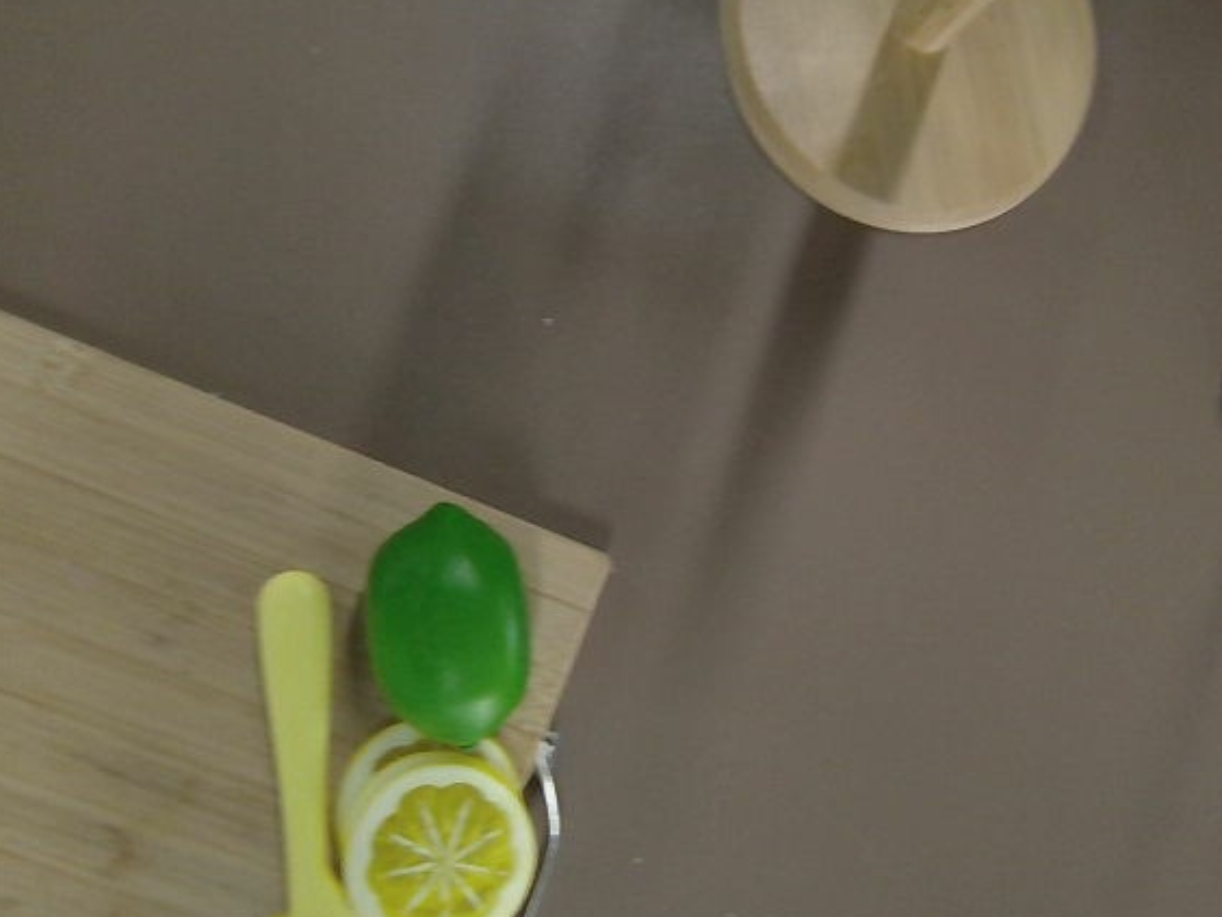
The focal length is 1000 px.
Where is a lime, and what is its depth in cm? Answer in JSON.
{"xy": [449, 625], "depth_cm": 29.2}
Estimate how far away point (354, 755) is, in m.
0.324
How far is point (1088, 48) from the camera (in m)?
0.400
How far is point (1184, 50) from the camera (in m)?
0.417
